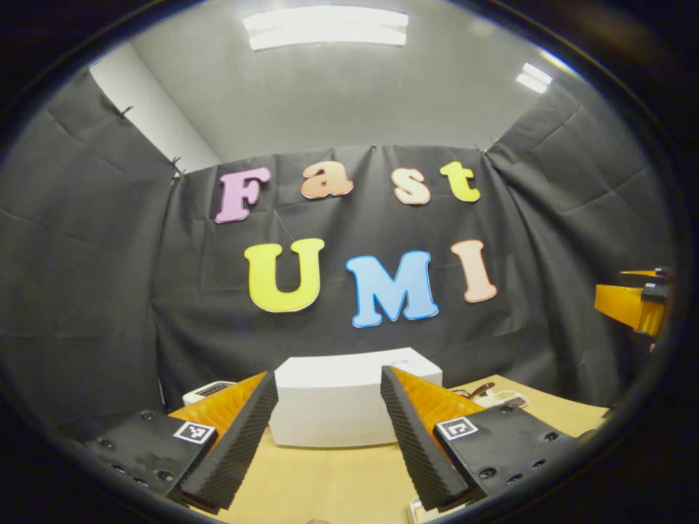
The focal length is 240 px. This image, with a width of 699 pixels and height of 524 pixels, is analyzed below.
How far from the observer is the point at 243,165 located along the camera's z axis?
3.876 feet

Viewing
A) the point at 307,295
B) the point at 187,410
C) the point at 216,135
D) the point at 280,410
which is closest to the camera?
the point at 187,410

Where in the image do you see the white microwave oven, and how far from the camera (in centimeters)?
[333,411], 44.3 centimeters

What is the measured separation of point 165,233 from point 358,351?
1.151 m

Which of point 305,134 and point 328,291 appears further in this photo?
point 305,134

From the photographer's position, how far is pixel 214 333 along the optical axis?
82.4 cm

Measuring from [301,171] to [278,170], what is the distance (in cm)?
13.3

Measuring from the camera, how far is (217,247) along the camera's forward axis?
3.165 ft

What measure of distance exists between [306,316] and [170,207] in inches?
40.66

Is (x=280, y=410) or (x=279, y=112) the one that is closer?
(x=280, y=410)

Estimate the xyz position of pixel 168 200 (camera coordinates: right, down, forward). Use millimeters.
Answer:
(-1035, -416, 1006)

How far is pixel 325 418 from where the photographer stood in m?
0.440

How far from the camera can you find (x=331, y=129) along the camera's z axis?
2226 millimetres

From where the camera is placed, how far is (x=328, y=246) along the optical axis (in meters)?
0.996

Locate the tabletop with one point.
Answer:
(325,484)

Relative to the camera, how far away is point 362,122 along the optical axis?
213.5 centimetres

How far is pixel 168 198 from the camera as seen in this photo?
1.010 m

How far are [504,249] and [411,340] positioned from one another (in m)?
0.705

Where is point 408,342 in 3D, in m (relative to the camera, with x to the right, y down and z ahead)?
(0.241, 0.363, 0.863)
